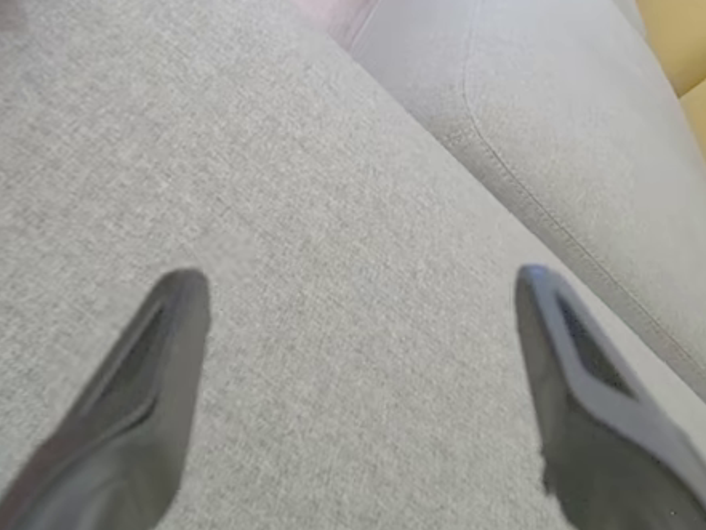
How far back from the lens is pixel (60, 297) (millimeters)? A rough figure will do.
188 mm
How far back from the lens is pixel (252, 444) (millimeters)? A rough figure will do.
205 mm
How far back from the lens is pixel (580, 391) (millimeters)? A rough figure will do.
82 mm
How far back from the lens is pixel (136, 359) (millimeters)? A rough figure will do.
88 mm
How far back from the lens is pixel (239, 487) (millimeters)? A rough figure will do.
196 mm
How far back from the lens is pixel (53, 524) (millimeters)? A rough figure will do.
68 mm
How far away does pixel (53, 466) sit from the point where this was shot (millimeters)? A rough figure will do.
74 mm
